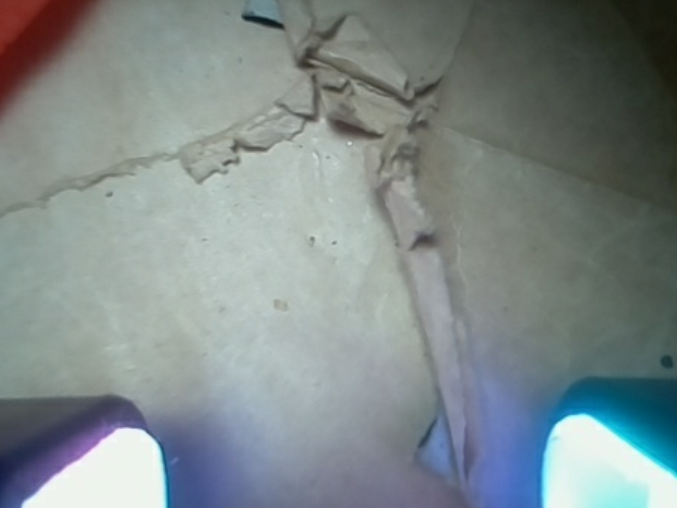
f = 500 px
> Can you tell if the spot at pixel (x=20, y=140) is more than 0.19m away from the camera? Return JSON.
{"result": false}
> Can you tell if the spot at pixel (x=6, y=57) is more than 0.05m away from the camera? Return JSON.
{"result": true}
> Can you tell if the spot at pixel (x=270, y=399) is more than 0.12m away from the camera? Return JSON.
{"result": false}
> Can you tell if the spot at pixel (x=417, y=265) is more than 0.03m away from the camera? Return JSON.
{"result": true}
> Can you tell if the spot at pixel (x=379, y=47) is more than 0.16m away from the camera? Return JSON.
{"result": false}
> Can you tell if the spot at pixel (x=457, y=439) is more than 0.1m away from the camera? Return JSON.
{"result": false}
